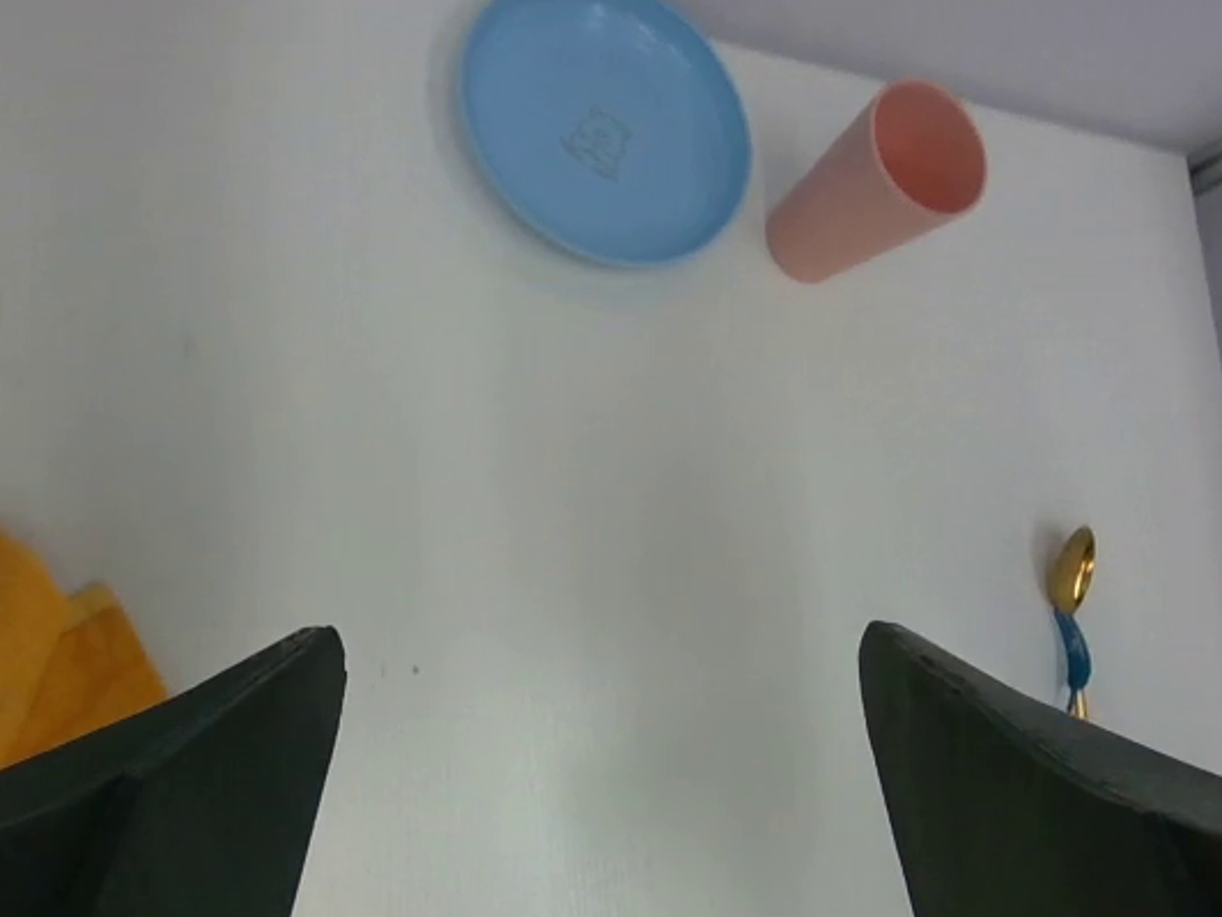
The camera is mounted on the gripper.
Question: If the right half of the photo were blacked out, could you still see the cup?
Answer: no

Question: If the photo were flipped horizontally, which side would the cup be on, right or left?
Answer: left

